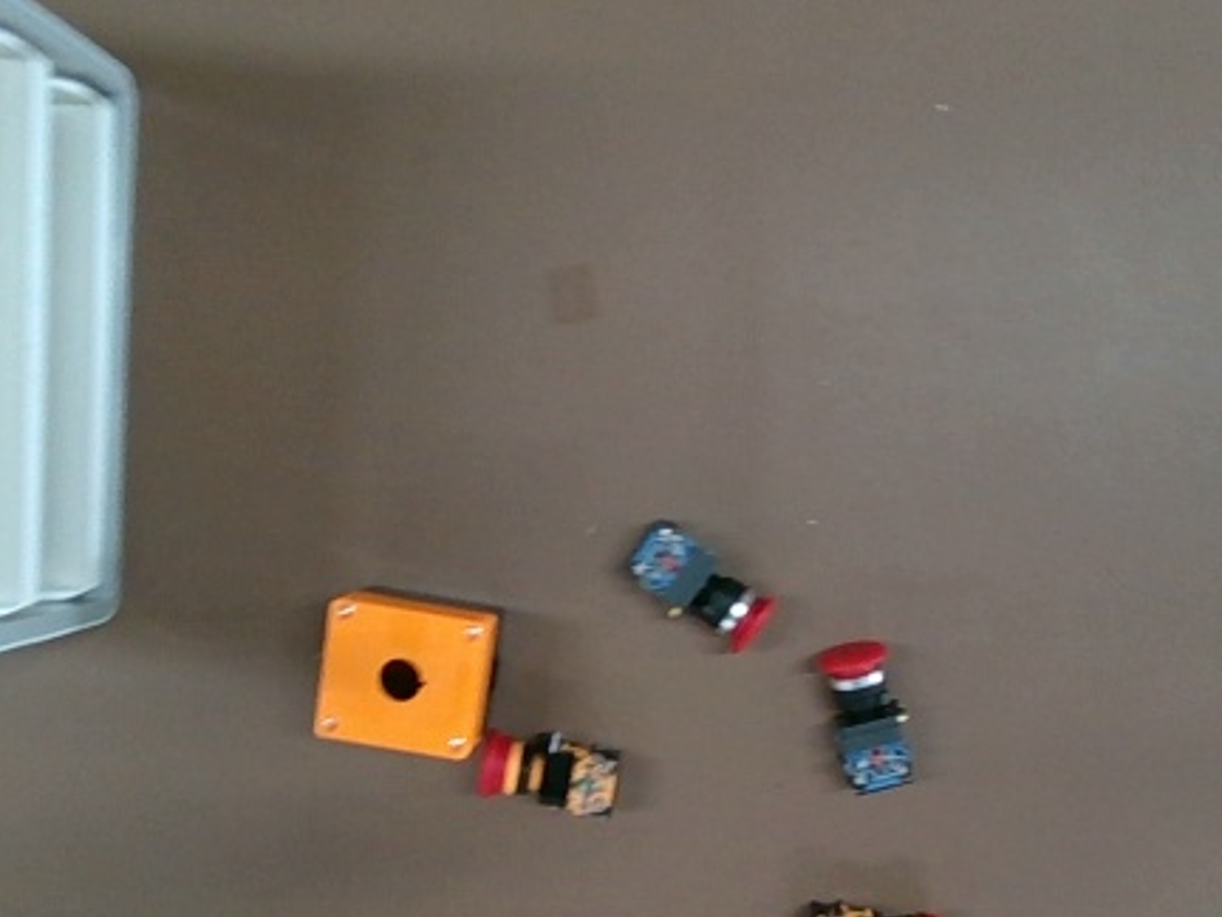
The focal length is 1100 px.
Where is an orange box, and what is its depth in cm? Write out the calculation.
Position in the image: (408, 663)
Endpoints: (325, 661), (490, 687)
Apparent size = sqrt((490 - 325)^2 + (687 - 661)^2) = 167 px
True size ≈ 8.3 cm
Depth = focal length * true size / apparent size = 1100 * 8.3 / 167 = 54.7 cm
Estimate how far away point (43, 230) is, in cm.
48.8
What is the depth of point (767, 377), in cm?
58.5
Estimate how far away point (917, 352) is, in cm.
58.3
